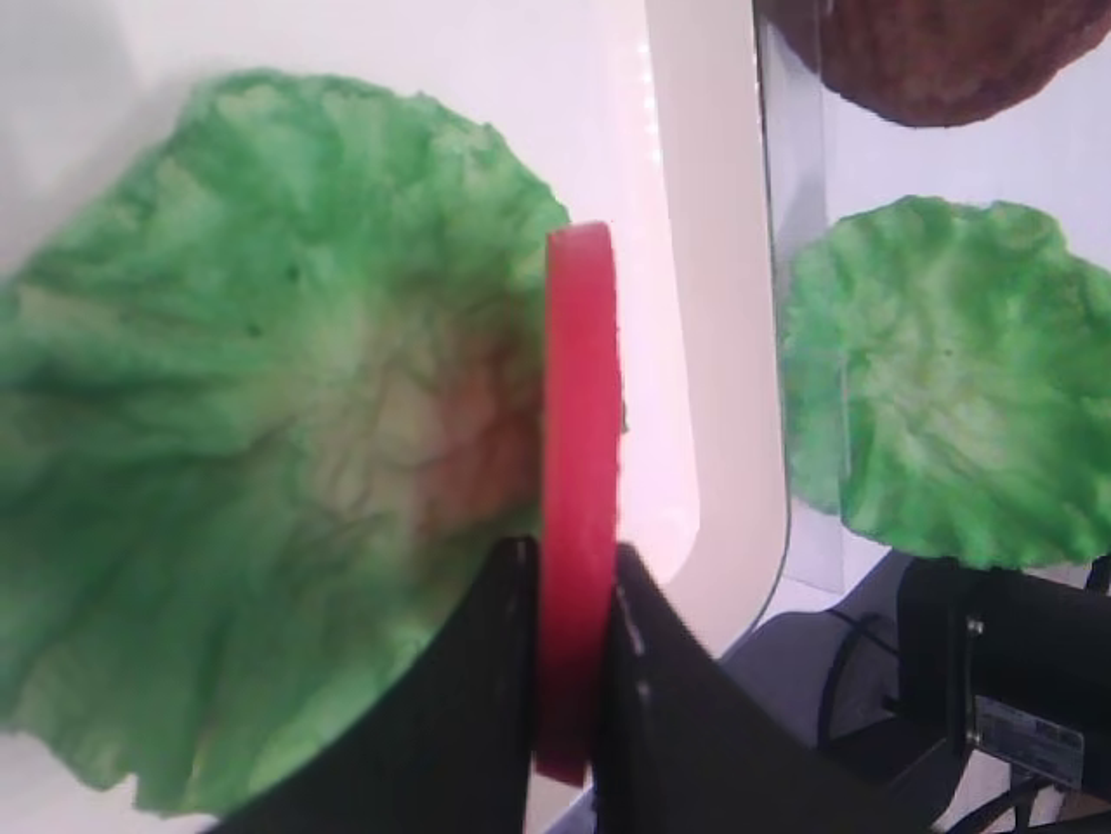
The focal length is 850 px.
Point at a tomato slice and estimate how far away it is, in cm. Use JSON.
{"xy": [580, 360], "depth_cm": 9.1}
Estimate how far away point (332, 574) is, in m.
0.142
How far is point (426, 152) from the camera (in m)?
0.140
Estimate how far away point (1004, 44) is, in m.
0.180
